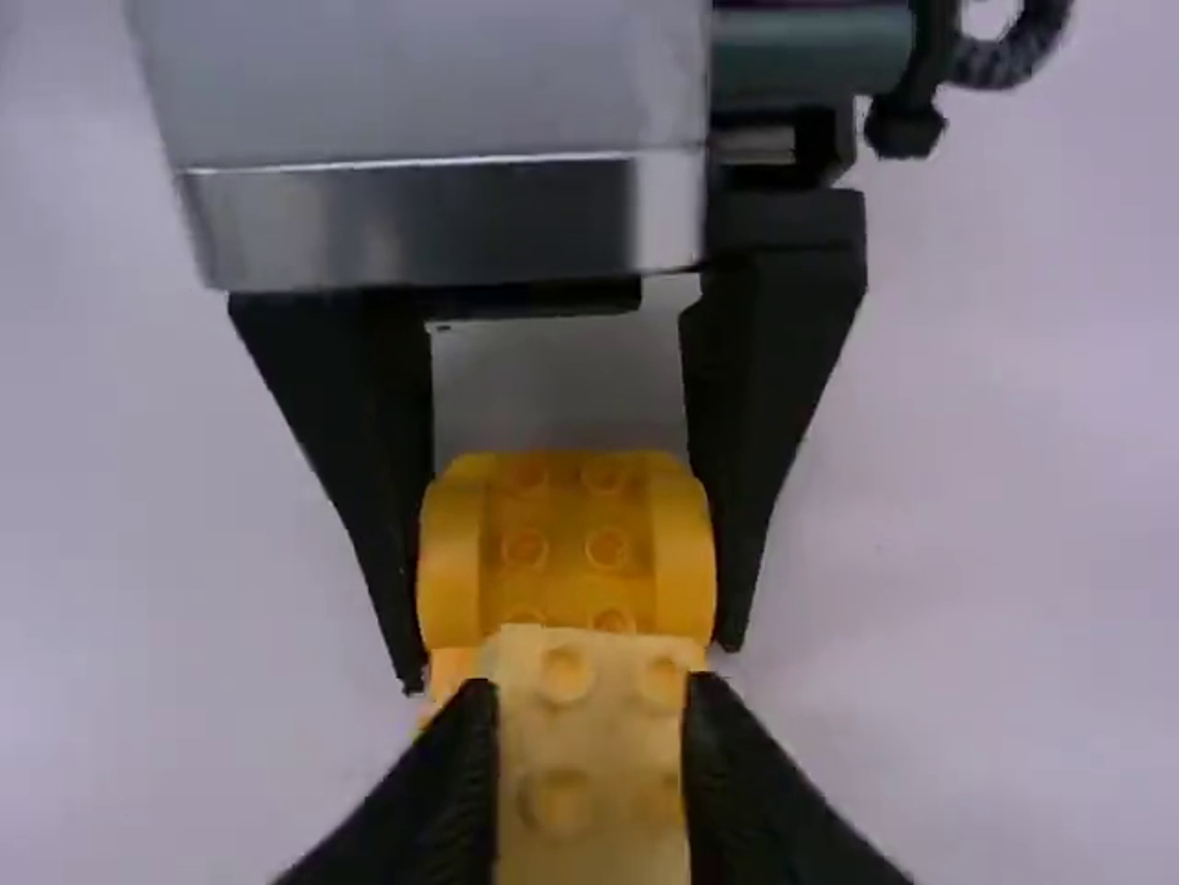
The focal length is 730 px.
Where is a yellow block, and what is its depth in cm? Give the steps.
Pixel: (555, 539)
Opposite edges: (421, 552), (712, 546)
Apparent span = sqrt((712 - 421)**2 + (552 - 546)**2) = 291 px
Real span ~ 5.3 cm
Distance from the camera = focal length * real span / apparent span = 730 * 5.3 / 291 = 13.3 cm
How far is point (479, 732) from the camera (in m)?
0.077
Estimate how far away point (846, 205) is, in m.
0.113
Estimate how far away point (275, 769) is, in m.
0.144
